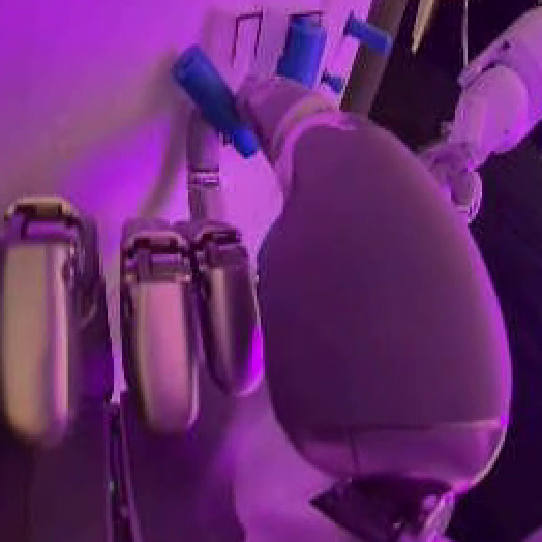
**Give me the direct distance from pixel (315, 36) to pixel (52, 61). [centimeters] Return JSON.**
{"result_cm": 12.1}

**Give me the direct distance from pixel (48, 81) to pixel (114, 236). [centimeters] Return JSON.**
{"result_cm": 6.7}

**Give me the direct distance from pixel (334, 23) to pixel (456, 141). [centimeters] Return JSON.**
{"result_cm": 24.2}

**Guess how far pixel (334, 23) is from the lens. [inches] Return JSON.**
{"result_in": 7.7}

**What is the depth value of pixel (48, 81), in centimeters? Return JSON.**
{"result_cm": 5.8}

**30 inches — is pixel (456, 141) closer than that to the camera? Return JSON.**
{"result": true}

